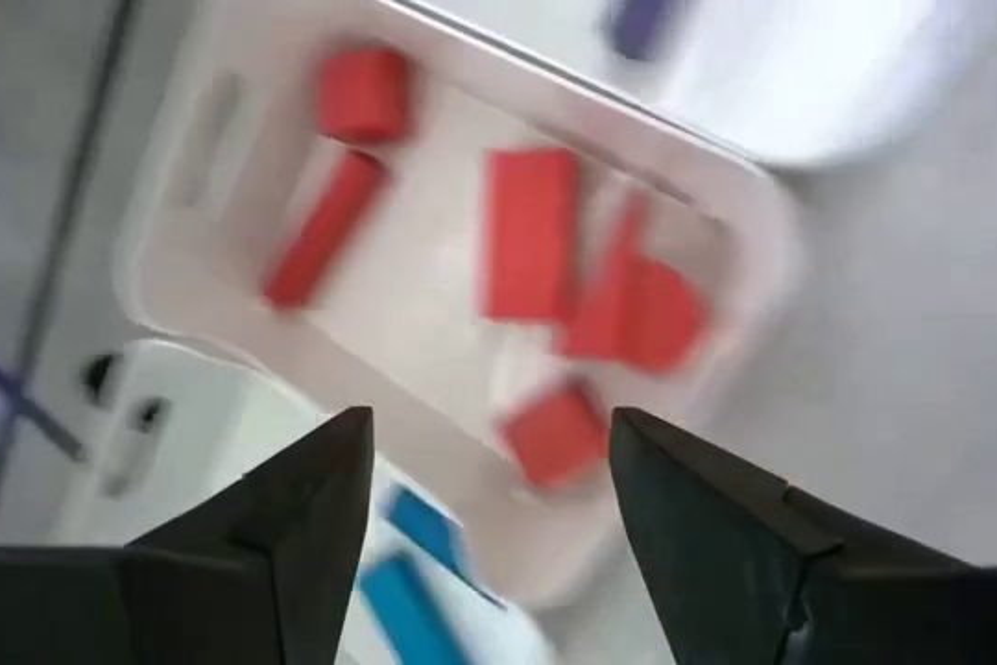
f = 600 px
[request] Would a 2.7 centimetres slot accommodate the red cube seen at (364, 95) widthwise? Reply YES or NO.
[reply] NO
[request] Depth reading at the red cube seen at (364, 95) in centimetres?
[reply] 23.0 centimetres
